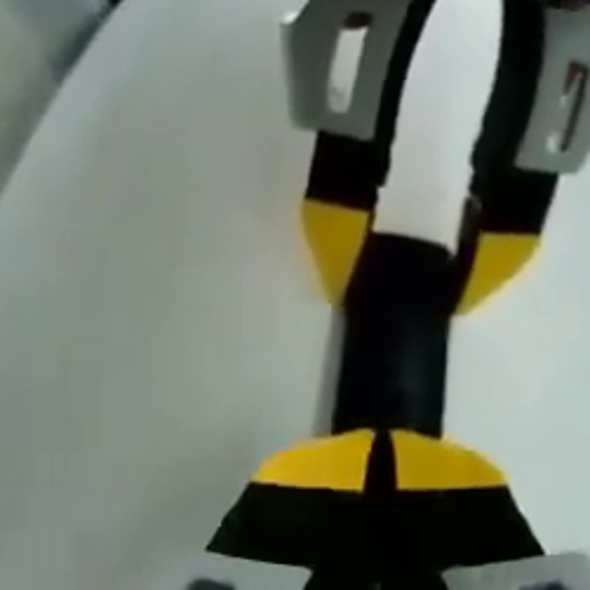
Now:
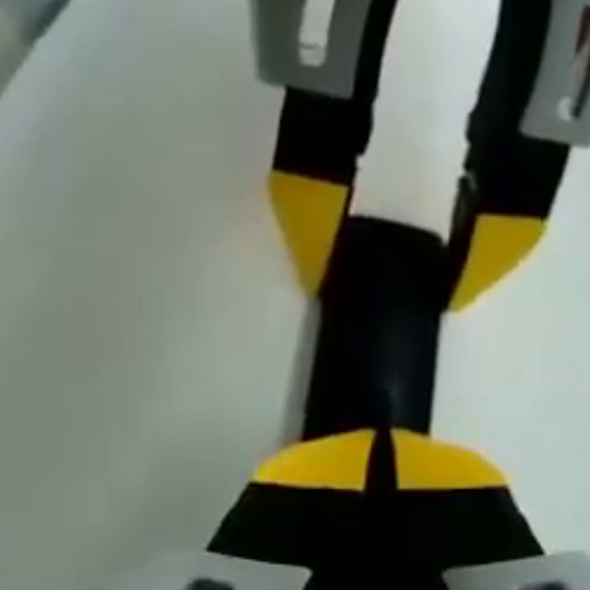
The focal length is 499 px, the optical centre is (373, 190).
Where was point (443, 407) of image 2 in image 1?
[454, 405]
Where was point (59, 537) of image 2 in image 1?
[109, 530]
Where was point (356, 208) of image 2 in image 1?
[376, 227]
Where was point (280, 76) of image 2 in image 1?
[312, 122]
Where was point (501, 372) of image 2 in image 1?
[507, 370]
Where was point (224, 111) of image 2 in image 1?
[251, 138]
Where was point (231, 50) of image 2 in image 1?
[254, 80]
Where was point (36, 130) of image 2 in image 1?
[74, 157]
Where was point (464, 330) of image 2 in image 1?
[471, 332]
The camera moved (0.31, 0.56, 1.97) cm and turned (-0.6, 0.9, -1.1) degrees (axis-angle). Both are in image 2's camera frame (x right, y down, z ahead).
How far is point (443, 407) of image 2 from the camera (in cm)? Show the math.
In image 1: (454, 405)
Lens distortion: too large to triangulate
Estimated depth ≈ 15.1 cm
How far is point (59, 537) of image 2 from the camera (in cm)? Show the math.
In image 1: (109, 530)
Lens distortion: too large to triangulate
Estimated depth ≈ 10.4 cm
